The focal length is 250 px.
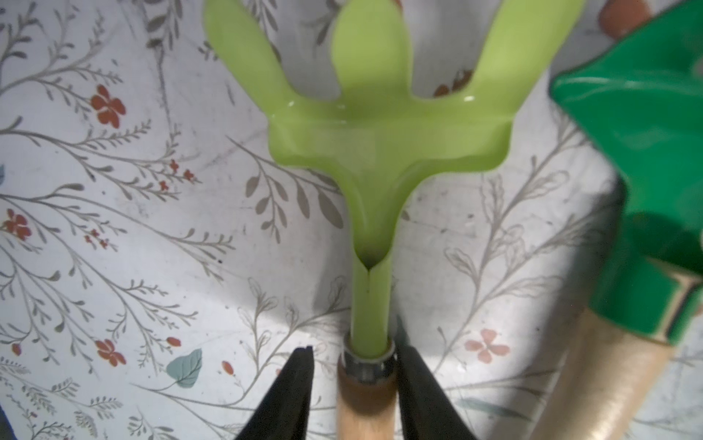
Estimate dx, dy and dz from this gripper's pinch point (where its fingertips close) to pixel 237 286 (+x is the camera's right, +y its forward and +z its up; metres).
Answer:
(-0.049, 0.012, 0.023)

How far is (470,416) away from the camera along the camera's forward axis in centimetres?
10.3

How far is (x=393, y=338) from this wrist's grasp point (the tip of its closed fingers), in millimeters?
18

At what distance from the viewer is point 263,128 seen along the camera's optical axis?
8.5cm

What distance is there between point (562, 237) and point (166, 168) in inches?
5.58

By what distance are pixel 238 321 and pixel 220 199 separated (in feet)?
0.175

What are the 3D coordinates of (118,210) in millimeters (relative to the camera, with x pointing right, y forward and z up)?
(-102, 108, 4)

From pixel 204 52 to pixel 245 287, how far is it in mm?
83

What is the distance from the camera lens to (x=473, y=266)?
0.276 ft

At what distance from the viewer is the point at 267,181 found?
0.090 metres

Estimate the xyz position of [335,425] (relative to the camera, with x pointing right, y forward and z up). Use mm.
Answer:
(-8, 120, -94)

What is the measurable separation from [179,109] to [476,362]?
0.464 ft

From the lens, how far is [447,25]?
0.218ft

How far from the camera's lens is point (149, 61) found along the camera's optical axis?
8.6 cm

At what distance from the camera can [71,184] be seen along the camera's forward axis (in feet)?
0.358

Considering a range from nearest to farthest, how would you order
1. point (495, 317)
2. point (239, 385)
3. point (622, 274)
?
point (622, 274) → point (495, 317) → point (239, 385)

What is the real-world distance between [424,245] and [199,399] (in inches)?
5.76

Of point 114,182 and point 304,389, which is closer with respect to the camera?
point 304,389

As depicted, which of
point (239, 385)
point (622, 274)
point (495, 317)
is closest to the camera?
point (622, 274)

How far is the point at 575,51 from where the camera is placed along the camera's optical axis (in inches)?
2.48

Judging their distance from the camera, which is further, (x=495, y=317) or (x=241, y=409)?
(x=241, y=409)

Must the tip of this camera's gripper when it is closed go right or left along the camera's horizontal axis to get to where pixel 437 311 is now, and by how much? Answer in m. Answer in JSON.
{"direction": "right", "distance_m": 0.032}

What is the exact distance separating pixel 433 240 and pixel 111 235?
14.1cm

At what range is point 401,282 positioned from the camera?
0.299 feet

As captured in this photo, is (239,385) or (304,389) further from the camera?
(239,385)

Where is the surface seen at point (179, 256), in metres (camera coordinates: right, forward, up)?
(-0.076, 0.109, -0.015)

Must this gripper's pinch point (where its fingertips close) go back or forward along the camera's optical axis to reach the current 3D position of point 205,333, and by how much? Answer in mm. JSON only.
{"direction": "forward", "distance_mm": 24}
